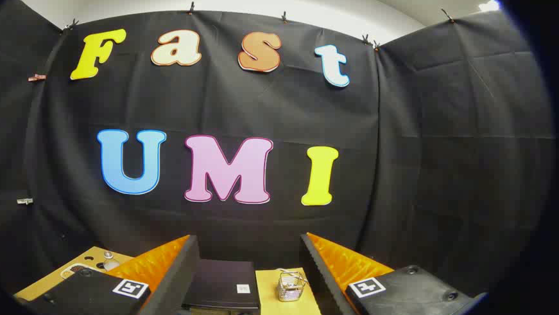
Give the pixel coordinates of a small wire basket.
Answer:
(291,285)

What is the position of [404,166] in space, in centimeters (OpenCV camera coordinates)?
(65.1, 5.9, 95.4)

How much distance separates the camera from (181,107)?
2.505ft

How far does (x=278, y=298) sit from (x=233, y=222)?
40.6cm

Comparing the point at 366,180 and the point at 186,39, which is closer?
the point at 186,39

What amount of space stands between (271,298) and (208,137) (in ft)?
2.385

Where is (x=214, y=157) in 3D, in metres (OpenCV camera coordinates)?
(-0.256, 0.002, 0.798)

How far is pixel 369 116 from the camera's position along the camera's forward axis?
1020mm

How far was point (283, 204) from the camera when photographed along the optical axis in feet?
2.875

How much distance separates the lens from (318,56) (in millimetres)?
943

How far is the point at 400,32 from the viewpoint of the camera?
113.5 centimetres

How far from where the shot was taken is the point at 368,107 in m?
1.022

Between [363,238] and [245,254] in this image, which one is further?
[363,238]

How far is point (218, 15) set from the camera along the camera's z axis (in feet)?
2.575

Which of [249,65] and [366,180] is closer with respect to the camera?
[249,65]

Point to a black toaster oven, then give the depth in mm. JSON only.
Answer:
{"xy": [221, 301], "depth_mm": 334}

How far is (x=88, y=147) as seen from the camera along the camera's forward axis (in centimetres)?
63.8

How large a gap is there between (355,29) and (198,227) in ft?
5.030

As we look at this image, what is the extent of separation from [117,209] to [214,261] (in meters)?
0.544
